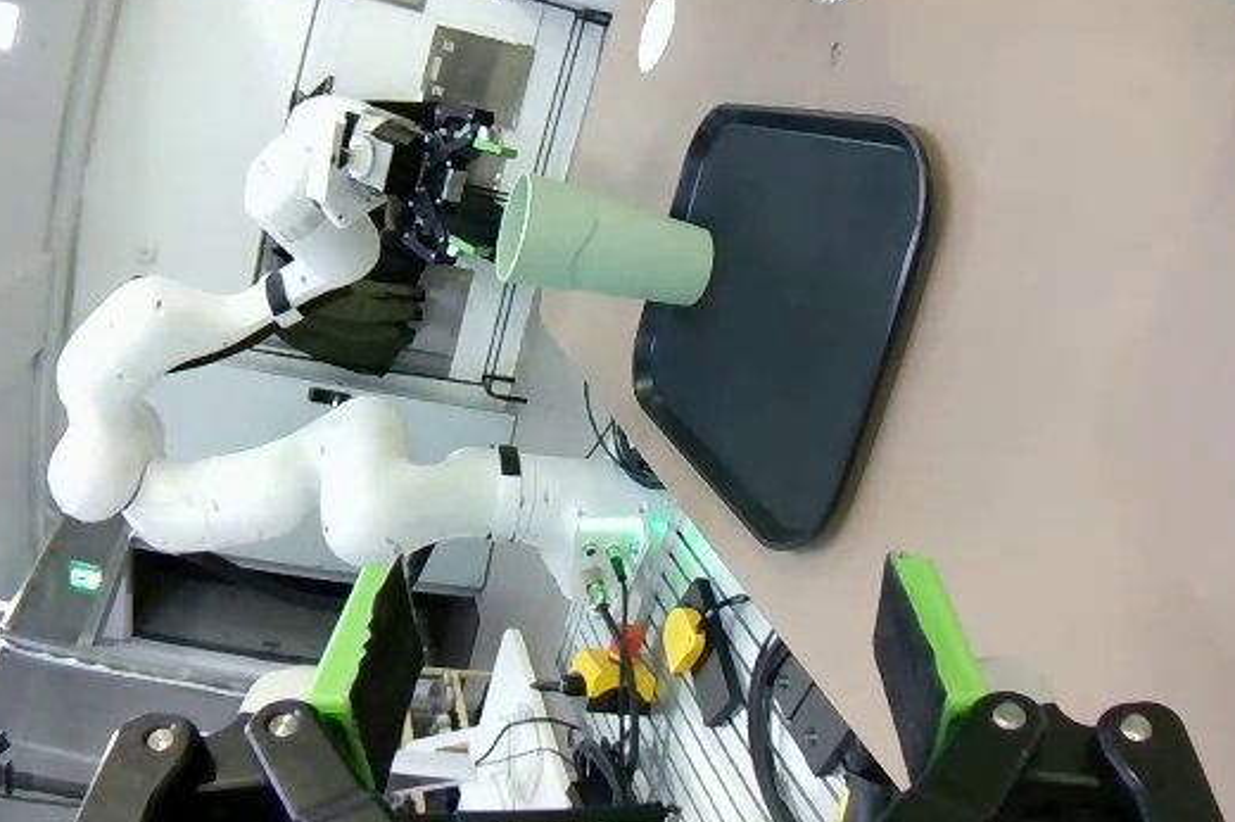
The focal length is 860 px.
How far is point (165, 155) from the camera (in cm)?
380.2
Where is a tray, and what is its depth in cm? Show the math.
Pixel: (758, 378)
Edges: (724, 502), (830, 115)
Apparent span = sqrt((830 - 724)^2 + (502 - 115)^2) = 401 px
Actual span: about 26.5 cm
Depth = focal length * actual span / apparent span = 860 * 26.5 / 401 = 56.8 cm
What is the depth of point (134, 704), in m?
2.942
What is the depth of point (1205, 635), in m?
0.245
